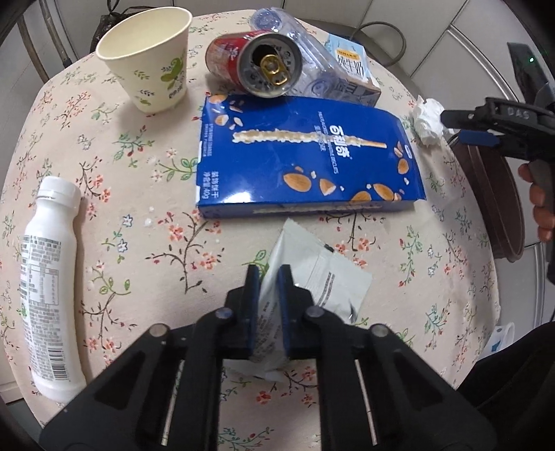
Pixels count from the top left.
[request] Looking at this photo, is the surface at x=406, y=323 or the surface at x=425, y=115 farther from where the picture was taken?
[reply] surface at x=425, y=115
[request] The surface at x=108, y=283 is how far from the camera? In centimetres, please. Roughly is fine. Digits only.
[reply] 11
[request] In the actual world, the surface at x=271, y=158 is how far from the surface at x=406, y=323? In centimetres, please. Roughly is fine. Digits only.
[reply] 17
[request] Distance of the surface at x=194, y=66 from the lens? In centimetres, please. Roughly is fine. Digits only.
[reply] 17
